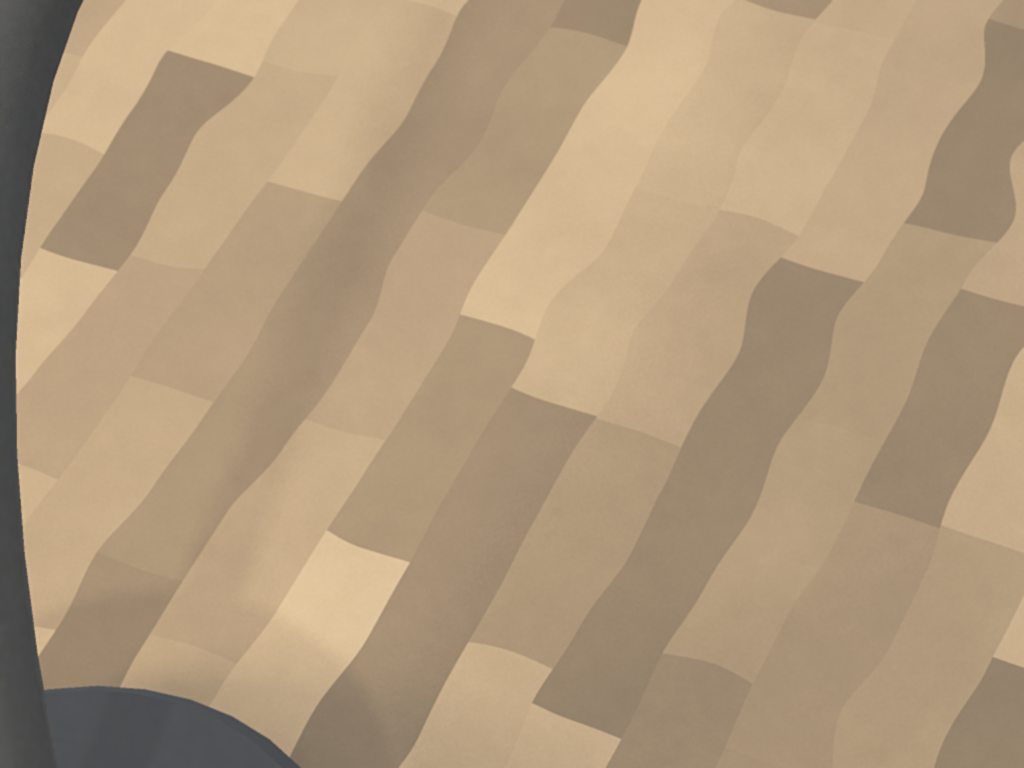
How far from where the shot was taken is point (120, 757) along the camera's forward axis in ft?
2.663

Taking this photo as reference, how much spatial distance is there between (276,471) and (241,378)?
34 mm

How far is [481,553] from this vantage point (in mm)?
868

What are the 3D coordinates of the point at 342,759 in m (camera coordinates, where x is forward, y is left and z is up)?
(0.829, 0.040, -0.089)

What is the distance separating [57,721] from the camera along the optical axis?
82.0cm

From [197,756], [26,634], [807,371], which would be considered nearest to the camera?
[26,634]

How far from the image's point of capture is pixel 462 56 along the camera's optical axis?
0.987m

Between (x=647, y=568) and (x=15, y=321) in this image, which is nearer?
(x=15, y=321)

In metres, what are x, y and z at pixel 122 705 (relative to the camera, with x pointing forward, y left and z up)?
(0.822, 0.091, -0.075)

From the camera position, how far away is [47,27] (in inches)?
22.15

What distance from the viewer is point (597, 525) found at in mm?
871

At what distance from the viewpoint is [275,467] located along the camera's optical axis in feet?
2.923

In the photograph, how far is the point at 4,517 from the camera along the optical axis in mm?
669

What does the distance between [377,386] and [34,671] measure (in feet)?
0.696

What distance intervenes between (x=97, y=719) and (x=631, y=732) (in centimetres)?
12.5

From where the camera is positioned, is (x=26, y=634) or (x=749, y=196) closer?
(x=26, y=634)

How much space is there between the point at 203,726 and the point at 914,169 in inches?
10.28

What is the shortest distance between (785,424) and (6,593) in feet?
0.870

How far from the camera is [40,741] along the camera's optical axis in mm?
728

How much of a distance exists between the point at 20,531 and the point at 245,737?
0.147m

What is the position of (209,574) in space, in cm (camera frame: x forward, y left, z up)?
(86.9, 7.5, -4.7)

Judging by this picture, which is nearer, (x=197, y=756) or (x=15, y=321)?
(x=15, y=321)

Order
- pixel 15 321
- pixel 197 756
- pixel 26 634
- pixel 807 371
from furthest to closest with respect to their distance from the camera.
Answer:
pixel 807 371, pixel 197 756, pixel 26 634, pixel 15 321
